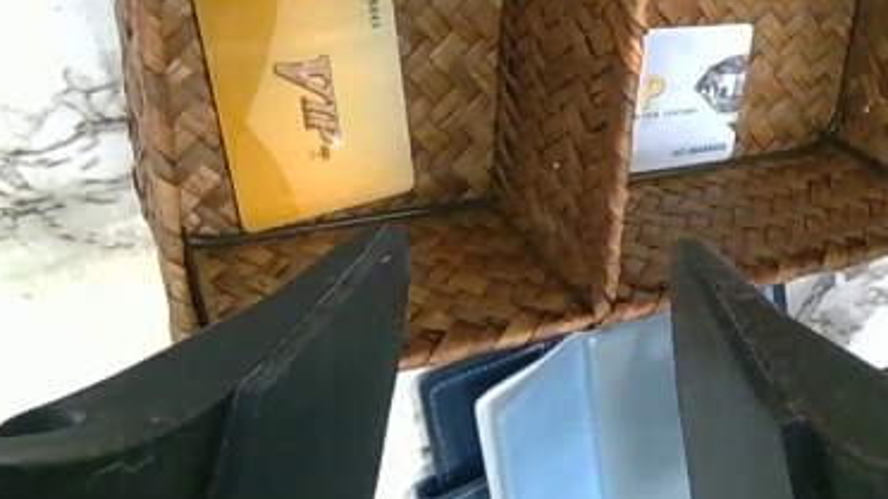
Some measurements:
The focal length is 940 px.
In an upside-down mirrored copy of this picture, flipped only top to bottom, which half holds the tan credit card at pixel (x=294, y=13): right or left?
A: right B: left

B

With the camera's rightward direction counted as positive, is the sideways correction the gripper needs to line up with the tan credit card at pixel (x=294, y=13) negative or positive?
A: positive B: negative

B

